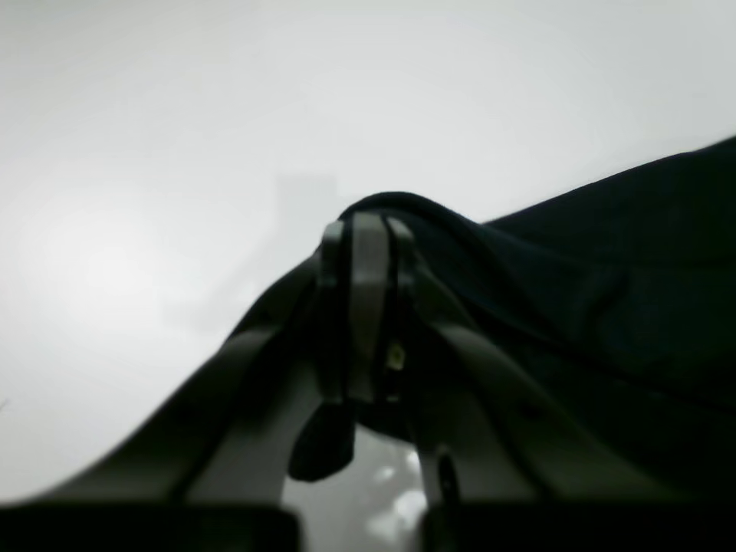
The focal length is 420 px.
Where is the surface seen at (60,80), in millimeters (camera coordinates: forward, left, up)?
(307, 233, 147)

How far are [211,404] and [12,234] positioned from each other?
1.037 ft

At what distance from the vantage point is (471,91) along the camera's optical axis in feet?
0.950

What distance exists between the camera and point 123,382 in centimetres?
25.3

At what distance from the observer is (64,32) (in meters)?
0.315

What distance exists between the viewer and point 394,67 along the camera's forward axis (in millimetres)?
296

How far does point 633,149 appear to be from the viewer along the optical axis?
0.894 feet

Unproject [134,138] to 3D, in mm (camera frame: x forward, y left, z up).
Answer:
(294, 167, 99)

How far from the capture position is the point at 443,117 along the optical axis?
0.286 meters

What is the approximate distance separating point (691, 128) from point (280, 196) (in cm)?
27.2

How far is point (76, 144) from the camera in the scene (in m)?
0.295

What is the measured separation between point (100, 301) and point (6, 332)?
0.216ft

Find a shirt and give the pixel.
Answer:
(624, 307)

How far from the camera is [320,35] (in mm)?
304

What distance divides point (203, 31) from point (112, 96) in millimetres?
84
